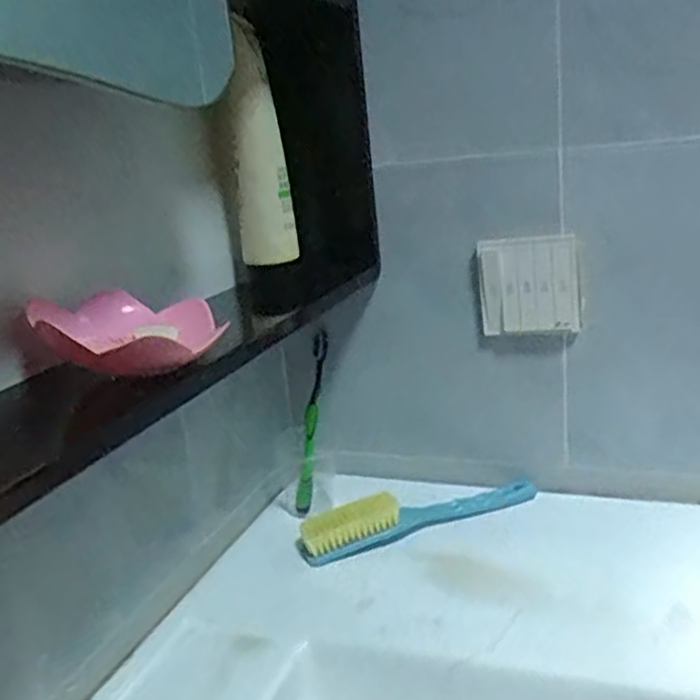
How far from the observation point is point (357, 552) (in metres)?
0.649

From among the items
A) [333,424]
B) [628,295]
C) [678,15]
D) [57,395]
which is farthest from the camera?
[333,424]

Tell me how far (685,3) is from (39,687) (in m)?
0.684

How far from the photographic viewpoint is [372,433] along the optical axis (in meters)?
0.729

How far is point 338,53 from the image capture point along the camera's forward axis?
25.32 inches

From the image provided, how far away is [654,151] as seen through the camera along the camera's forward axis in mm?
602

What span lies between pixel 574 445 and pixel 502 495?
0.275 feet

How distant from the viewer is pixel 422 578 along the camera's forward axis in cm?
60.6

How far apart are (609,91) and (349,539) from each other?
1.444ft

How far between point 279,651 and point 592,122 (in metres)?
0.489

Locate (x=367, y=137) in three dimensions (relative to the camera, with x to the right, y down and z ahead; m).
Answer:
(0.017, -0.201, 0.685)

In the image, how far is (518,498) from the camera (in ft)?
2.279

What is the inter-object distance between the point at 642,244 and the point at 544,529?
265mm

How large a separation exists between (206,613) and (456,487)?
0.277 meters

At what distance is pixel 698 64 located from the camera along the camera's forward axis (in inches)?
22.98

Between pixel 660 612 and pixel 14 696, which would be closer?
pixel 14 696

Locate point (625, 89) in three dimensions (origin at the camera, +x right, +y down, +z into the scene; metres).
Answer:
(0.226, -0.213, 0.593)

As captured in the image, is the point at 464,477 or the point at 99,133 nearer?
the point at 99,133

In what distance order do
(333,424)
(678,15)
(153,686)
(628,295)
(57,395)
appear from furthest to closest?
(333,424) > (628,295) > (678,15) > (153,686) > (57,395)

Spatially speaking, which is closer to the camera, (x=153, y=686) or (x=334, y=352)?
(x=153, y=686)

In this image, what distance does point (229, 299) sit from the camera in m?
0.632

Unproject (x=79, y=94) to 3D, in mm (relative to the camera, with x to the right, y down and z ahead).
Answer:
(-150, -142, 401)

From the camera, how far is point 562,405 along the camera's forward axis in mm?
685
